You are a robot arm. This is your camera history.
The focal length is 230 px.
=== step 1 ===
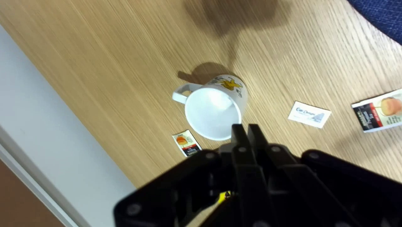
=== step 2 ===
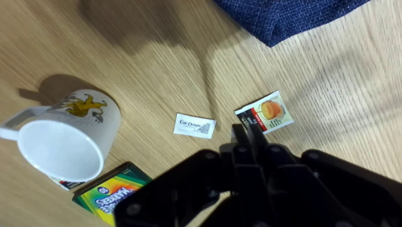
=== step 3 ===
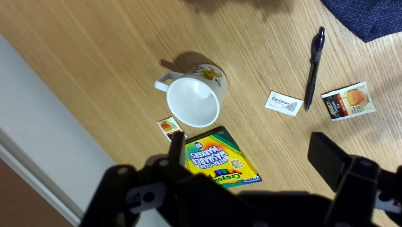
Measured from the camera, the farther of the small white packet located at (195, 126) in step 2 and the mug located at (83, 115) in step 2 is the small white packet.
